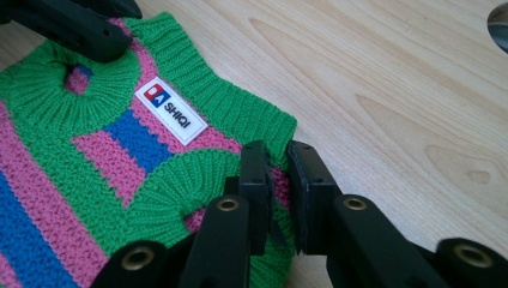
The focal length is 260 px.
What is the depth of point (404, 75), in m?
0.134
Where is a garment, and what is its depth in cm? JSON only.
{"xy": [107, 185], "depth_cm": 9.3}
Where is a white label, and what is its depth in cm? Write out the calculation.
Pixel: (161, 99)
Opposite edges: (160, 120), (182, 98)
Apparent span = √((182 - 160)² + (120 - 98)²) = 31 px
Actual span ≈ 1.4 cm
Distance = focal length × actual span / apparent span = 260 × 1.4 / 31 = 11.7 cm
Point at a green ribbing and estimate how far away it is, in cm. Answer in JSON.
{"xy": [240, 114], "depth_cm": 10.4}
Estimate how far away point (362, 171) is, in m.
0.115
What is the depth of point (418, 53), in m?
0.139
